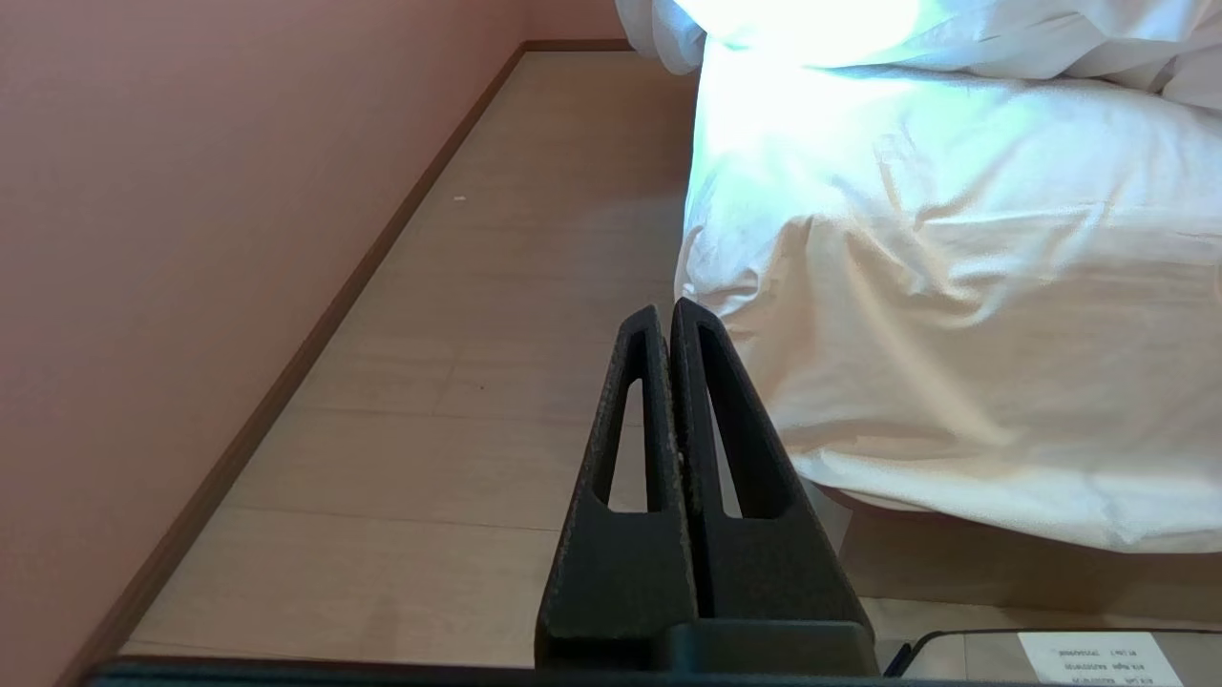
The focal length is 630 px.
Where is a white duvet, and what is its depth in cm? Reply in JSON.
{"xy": [952, 254], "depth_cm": 42.1}
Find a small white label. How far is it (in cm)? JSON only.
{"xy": [1075, 656], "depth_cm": 49.0}
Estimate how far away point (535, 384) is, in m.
1.060
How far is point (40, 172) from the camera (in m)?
0.640
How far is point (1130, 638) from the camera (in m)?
0.493
